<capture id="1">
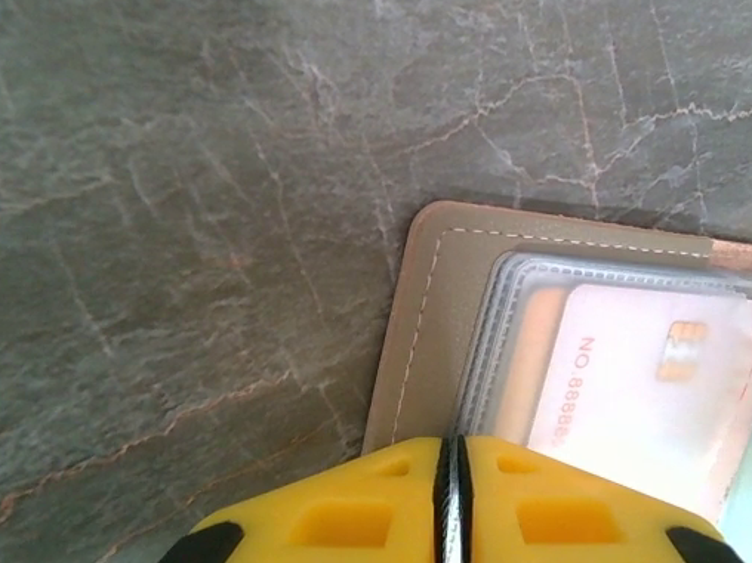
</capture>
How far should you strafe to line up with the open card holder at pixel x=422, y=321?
Left by 0.4 cm
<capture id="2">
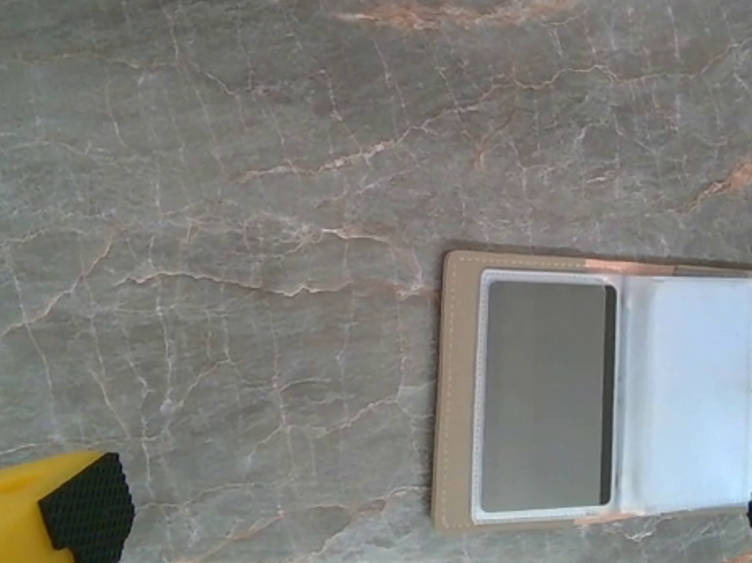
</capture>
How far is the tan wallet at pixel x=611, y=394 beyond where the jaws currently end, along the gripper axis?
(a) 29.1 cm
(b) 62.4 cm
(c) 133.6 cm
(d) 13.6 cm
d
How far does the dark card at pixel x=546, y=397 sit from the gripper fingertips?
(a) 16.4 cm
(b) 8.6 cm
a
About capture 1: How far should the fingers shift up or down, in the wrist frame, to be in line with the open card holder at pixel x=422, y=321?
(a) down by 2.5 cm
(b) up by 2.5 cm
b
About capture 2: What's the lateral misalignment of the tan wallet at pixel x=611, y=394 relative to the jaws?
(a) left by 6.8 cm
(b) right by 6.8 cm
b
